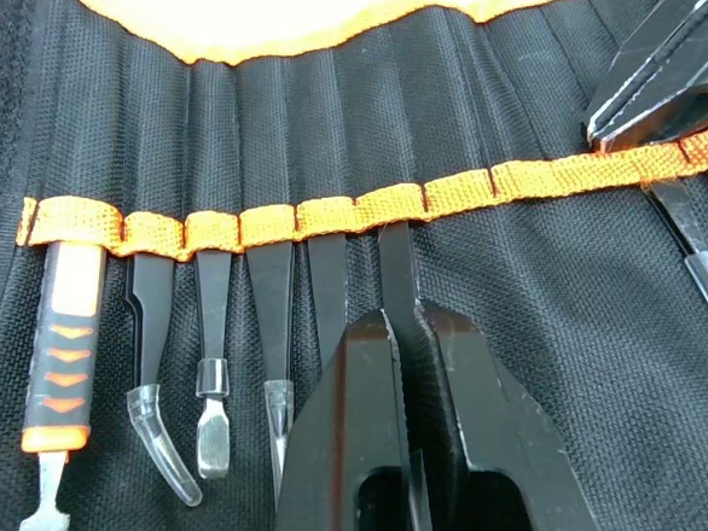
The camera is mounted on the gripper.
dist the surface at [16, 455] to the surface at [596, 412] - 108 mm
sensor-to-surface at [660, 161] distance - 110 mm
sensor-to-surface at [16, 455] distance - 86 mm
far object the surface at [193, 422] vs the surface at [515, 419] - The surface at [193, 422]
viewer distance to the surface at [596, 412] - 88 mm
